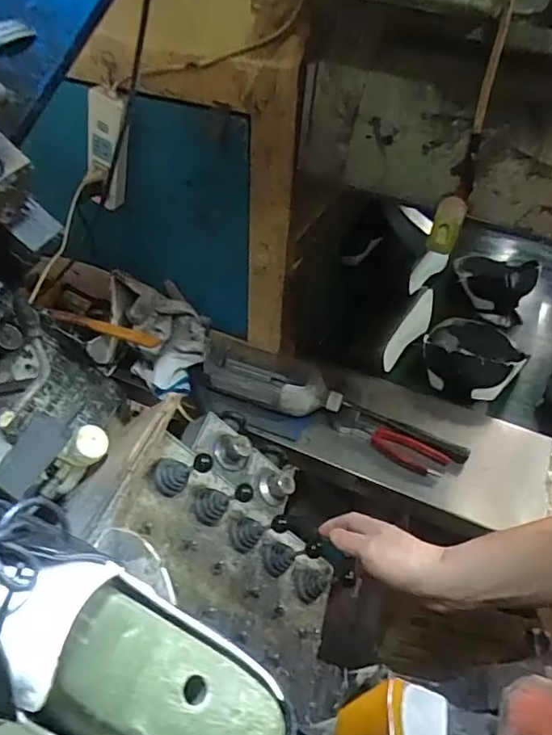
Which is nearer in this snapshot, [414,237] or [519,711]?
[519,711]

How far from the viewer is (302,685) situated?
633 mm

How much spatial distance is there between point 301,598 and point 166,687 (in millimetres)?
533

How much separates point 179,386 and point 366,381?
340mm

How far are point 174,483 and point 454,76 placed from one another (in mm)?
560

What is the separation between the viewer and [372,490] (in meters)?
0.83

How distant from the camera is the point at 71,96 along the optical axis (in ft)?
2.50

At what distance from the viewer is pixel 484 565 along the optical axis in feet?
1.46

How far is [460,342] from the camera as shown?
1.08m

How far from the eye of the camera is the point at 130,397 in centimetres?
97.0

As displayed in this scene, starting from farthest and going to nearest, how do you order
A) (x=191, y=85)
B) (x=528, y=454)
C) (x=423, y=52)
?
(x=528, y=454) → (x=191, y=85) → (x=423, y=52)

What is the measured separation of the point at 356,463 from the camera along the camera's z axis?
2.710 feet

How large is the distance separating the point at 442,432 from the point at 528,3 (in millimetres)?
583

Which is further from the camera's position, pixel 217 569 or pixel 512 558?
pixel 217 569

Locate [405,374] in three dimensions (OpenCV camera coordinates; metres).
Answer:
(0.250, 0.013, 1.025)

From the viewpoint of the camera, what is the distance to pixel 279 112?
0.65 meters

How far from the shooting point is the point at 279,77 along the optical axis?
61.8cm

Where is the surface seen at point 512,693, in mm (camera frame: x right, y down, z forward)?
(117, 161, 263)

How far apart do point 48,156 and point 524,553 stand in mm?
832

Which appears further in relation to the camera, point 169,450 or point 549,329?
point 549,329

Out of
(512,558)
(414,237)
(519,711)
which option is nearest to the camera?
(519,711)

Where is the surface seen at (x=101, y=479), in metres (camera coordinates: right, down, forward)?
(-0.184, 0.118, 0.560)

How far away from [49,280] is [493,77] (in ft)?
2.55
